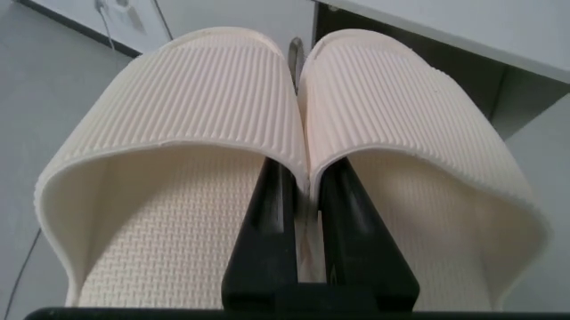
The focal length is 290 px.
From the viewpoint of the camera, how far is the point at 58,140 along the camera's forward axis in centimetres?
120.8

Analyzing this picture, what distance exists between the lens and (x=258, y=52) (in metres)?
0.19

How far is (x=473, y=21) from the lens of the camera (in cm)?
30.2
